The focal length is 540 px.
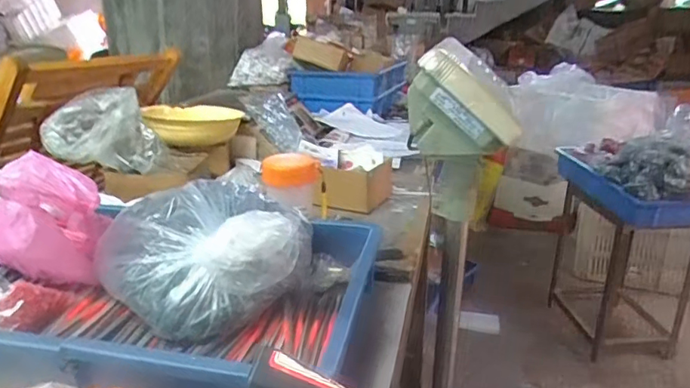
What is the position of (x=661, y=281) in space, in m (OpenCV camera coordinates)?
(1.081, 0.298, 1.832)

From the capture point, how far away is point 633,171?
4.262 feet

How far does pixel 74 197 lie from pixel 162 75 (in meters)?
1.01

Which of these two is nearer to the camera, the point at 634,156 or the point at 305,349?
the point at 305,349

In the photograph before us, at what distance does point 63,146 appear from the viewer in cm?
80.6

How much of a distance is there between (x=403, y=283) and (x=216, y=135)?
0.55m

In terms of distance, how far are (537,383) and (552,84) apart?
1.04 metres

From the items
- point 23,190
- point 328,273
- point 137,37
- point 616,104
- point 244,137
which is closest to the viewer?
point 23,190

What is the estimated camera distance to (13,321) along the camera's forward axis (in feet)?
1.55

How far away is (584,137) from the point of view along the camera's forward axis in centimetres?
205.1

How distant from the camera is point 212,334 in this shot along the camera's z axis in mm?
448

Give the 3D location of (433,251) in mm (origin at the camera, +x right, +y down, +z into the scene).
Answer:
(298, 194, 1806)

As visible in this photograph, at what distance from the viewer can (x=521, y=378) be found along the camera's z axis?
1.45 metres

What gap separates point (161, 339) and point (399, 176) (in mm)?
693

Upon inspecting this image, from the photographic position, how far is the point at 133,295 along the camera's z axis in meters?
0.45

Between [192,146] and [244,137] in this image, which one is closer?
[192,146]

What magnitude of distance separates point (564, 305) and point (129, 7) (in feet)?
5.24

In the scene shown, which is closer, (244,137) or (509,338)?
(244,137)

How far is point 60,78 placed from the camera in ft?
4.15

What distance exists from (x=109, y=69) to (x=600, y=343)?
1455mm

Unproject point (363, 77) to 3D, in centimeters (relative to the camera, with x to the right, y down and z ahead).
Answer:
(5.5, -34.4, 158.3)

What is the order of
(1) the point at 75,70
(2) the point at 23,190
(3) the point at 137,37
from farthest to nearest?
(3) the point at 137,37
(1) the point at 75,70
(2) the point at 23,190

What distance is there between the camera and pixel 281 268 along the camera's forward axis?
465mm
